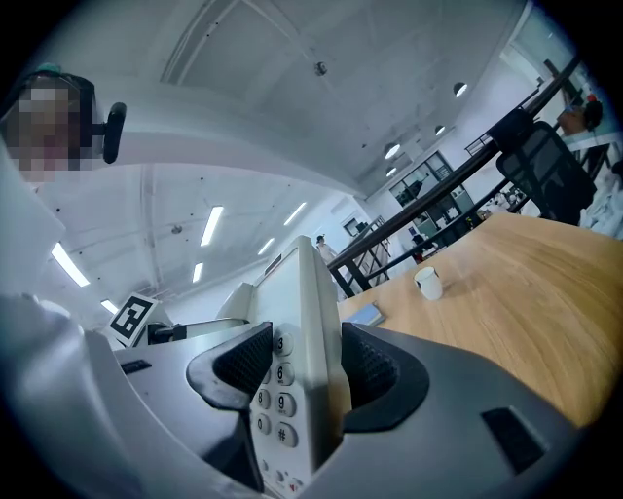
- point x=252, y=231 depth (from camera) (metres): 5.28
- estimated depth of point x=243, y=249 (metres): 5.73
- point x=331, y=135 depth (metres): 3.00
- farther from lens, point x=388, y=307 or point x=372, y=177: point x=372, y=177
- 3D distance between point x=243, y=249 and point x=186, y=238 (metres): 2.57
- estimated depth of point x=376, y=299 (metres): 0.67
- depth of point x=186, y=238 (metres): 3.25
